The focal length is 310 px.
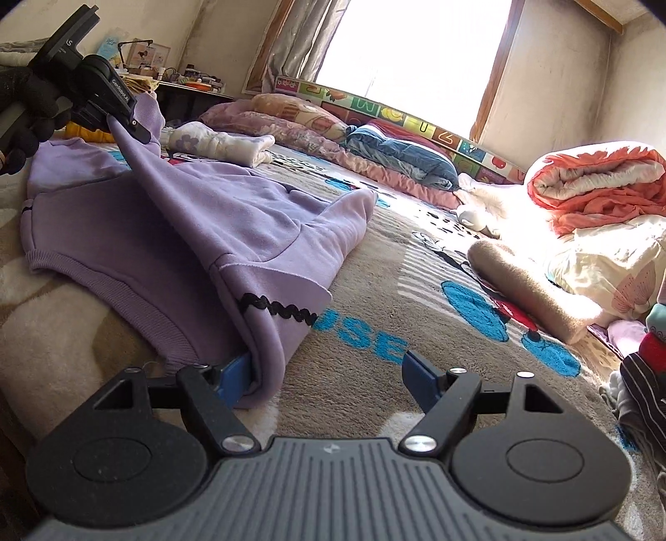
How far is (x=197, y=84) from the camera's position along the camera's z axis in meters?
1.478

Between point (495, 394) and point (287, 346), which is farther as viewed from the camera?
point (287, 346)

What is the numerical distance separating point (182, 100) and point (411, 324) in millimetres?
2446

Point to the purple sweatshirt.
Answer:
[217, 225]

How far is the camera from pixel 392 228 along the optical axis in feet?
1.729

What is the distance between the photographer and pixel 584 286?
52.8cm

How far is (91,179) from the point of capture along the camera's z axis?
10.15 inches

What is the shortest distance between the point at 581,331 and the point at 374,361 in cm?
39.0

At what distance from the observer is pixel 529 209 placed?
0.867 meters

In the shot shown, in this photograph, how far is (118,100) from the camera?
0.702ft

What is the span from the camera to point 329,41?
1.508 meters

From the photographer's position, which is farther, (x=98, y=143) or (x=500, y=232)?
(x=500, y=232)

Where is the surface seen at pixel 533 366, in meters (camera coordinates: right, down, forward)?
(0.199, 0.084, 0.248)

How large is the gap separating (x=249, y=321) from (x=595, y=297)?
2.371 ft

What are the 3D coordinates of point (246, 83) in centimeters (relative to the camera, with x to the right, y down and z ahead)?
(-56.8, -136.2, 176.5)

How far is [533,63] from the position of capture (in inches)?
49.31

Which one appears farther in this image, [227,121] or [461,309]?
[227,121]

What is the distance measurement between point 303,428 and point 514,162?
196.2 centimetres
